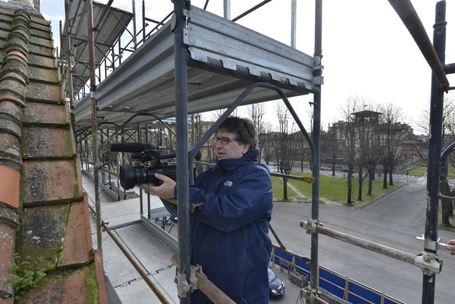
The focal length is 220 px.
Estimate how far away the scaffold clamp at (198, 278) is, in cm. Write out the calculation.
Endpoints: (192, 265), (192, 292)
Physical span ≈ 17.4 cm
Apparent span = 292 − 265 = 27 px
Depth = focal length × physical span / apparent span = 220 × 17.4 / 27 = 141.8 cm
